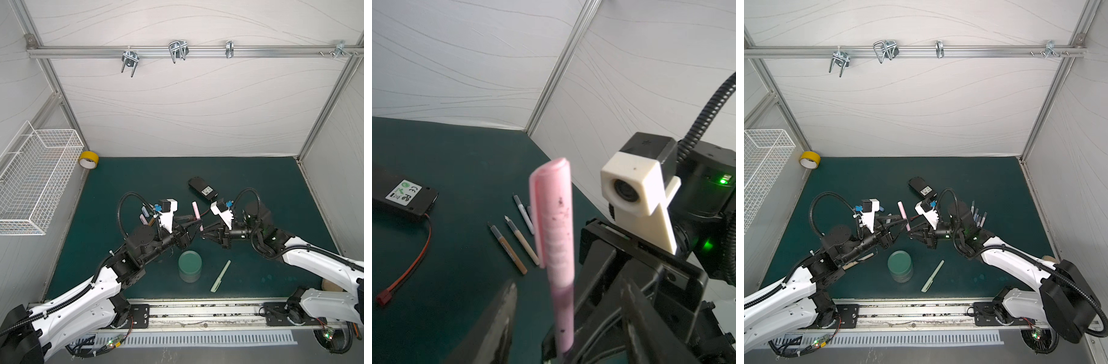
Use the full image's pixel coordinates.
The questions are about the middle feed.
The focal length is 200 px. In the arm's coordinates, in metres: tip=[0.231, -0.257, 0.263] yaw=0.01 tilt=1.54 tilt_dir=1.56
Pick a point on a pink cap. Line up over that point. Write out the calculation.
Pink cap: pixel (552, 214)
Spot straight below the gripper: (565, 292)
Gap right in the image ~ -0.025 m
Gap up in the image ~ 0.003 m
Image right, in the arm's axes = (cos(yaw), sin(yaw)) = (cos(0.01), sin(0.01)) = (1.000, 0.010)
Image up, in the arm's axes = (-sin(yaw), cos(yaw)) = (-0.010, 1.000)
Move = gap right * image right + gap up * image up = -0.025 * (1.000, 0.010) + 0.003 * (-0.010, 1.000) = (-0.025, 0.003) m
Target = tip + move = (0.231, -0.257) + (-0.025, 0.003) = (0.206, -0.254) m
Distance to move = sqrt((-0.025)**2 + 0.003**2) = 0.025 m
Lined up to begin with (within 0.02 m)? 0.025 >= 0.02, so no
